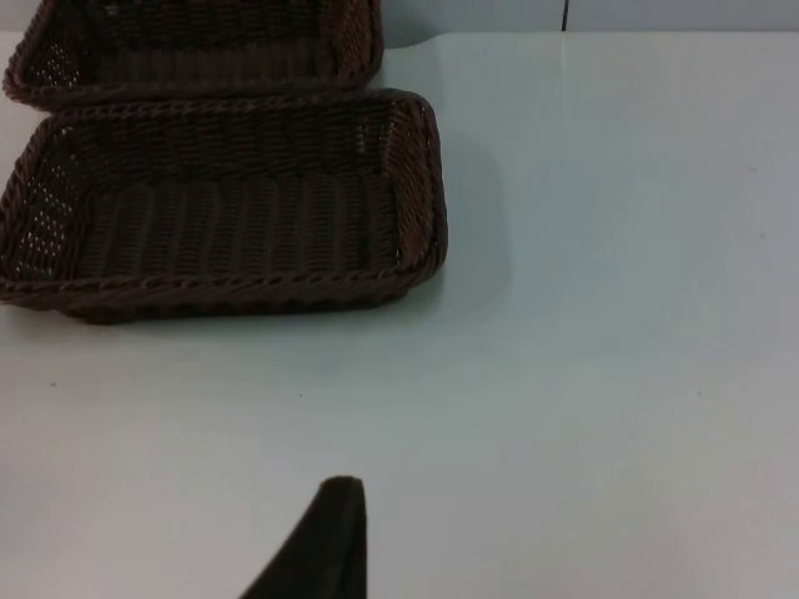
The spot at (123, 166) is 0.025 m above the tabletop.
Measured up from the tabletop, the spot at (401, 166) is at 0.030 m.
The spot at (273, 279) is 0.058 m above the tabletop.
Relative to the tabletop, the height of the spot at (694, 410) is 0.000 m.
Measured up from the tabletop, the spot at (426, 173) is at 0.060 m.
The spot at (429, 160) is 0.062 m above the tabletop.
